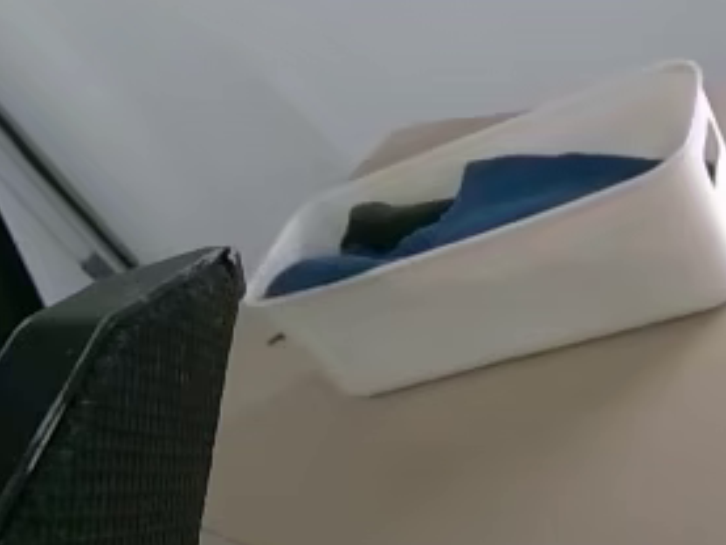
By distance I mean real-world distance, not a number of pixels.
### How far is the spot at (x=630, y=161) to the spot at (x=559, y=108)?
6.1 cm

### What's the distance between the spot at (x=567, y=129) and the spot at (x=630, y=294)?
11.3 cm

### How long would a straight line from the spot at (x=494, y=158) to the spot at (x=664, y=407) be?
18.2 cm

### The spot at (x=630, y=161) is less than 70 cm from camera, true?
Yes

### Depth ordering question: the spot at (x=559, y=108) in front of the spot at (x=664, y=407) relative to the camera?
No

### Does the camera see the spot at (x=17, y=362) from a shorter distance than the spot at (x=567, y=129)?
Yes

